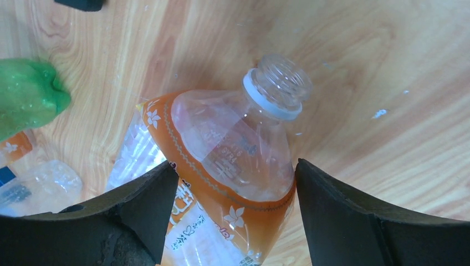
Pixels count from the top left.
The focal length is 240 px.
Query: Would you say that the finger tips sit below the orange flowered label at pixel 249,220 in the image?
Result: no
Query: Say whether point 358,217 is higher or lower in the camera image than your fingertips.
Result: lower
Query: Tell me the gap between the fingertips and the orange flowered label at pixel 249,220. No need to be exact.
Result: 4 centimeters
